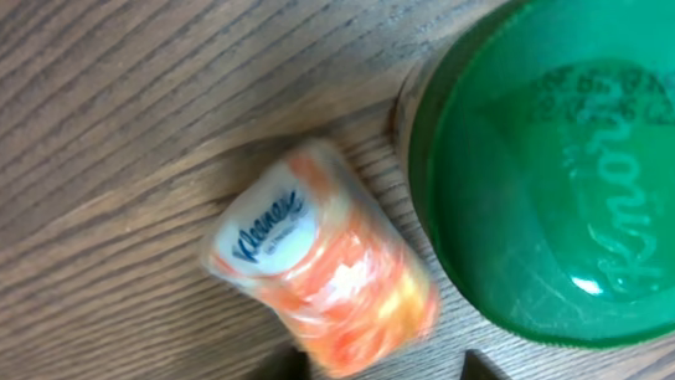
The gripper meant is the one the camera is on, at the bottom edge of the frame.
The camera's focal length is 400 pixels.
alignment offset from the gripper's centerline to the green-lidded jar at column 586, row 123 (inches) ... 1 right; 2 up
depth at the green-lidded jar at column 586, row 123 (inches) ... 2
